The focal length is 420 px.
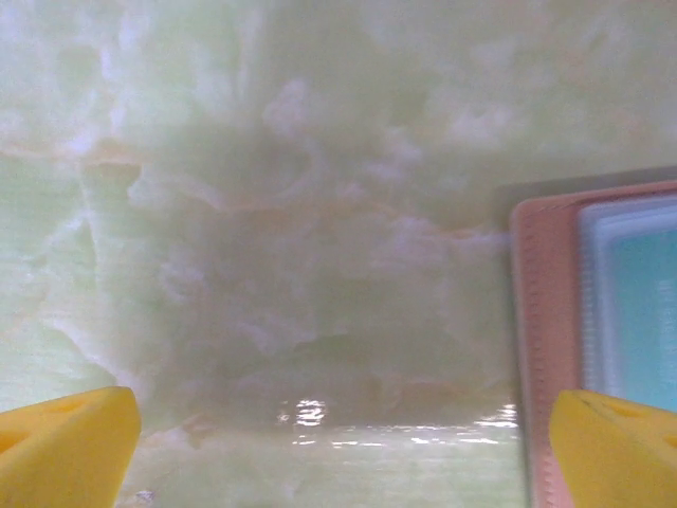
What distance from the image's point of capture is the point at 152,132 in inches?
4.23

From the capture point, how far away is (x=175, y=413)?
0.12 metres

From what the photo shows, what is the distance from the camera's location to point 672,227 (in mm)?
105

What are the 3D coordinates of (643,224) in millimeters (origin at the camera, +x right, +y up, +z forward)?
(80, 8, 107)

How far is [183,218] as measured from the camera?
0.360 ft

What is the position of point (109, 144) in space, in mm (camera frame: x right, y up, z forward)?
(-60, 28, 107)

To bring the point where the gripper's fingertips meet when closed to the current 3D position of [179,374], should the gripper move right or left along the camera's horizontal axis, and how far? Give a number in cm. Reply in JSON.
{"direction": "left", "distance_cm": 4.5}

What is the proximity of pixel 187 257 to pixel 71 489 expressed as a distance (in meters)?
0.06

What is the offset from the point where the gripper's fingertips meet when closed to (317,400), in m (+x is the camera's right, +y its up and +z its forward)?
(-0.007, -0.011, 0.020)

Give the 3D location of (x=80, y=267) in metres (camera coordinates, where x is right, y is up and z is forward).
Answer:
(-0.069, -0.004, 0.111)

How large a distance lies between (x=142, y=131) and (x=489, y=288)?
0.10 meters

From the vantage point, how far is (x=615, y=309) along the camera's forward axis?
0.11 metres

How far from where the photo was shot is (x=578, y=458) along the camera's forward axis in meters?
0.08

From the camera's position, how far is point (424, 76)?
107 millimetres

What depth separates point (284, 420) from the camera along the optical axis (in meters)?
0.12

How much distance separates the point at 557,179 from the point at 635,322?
0.145 feet

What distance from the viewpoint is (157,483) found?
11.7 centimetres

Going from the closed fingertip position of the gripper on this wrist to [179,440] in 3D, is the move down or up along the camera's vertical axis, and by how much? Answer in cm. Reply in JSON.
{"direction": "down", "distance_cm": 2.3}

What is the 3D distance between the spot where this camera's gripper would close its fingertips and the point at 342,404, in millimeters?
24

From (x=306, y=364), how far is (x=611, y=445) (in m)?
0.07

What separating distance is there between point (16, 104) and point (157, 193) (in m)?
0.04

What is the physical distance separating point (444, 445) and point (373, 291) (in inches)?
1.92
